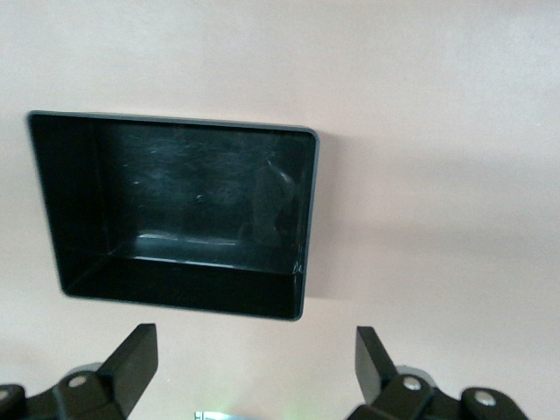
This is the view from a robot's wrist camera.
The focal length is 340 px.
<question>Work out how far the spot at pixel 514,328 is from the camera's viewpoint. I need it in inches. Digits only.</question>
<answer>19.5</answer>
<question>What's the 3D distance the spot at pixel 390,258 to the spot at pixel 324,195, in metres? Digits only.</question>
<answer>0.133</answer>
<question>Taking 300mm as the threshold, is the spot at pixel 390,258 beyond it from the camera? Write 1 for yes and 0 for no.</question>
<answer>1</answer>
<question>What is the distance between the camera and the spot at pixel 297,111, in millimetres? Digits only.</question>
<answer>430</answer>
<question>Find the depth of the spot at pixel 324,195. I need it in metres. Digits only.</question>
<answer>0.462</answer>
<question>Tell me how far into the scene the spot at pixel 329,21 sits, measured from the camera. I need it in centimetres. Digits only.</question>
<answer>39.3</answer>
